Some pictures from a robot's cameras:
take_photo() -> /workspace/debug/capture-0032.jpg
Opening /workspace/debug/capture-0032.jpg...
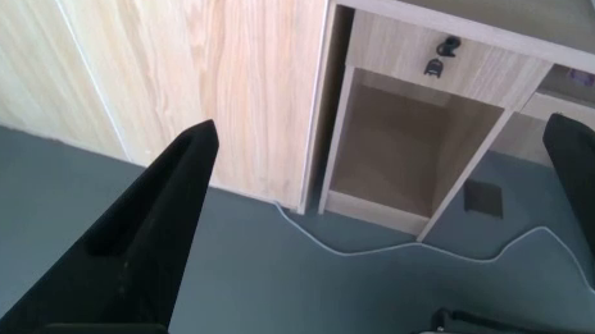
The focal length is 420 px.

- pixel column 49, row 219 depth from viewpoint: 43 inches
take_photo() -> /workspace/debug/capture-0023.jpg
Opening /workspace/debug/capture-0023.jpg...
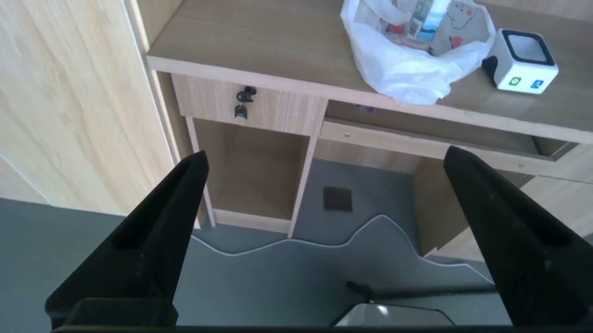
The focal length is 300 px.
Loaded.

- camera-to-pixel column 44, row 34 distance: 20 inches
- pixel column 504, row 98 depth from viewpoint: 23 inches
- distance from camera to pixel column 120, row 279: 3 inches
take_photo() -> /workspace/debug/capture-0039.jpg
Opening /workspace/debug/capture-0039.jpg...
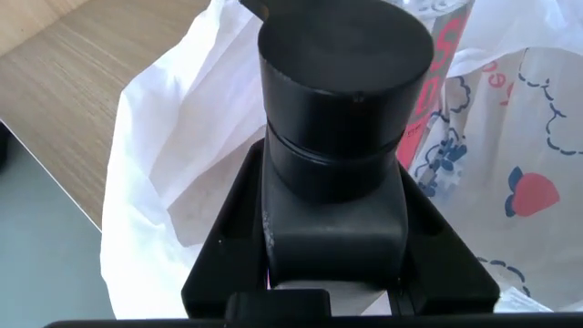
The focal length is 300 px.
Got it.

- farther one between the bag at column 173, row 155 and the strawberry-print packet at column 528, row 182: the bag
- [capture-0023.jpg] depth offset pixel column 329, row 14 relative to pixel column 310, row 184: -22 inches
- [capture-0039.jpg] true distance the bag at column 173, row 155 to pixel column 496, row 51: 9 inches
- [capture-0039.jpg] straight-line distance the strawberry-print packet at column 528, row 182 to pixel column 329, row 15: 7 inches
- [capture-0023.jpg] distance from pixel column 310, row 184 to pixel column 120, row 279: 46 inches
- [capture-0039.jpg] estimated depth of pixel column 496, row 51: 7 inches
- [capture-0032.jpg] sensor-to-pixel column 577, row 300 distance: 41 inches
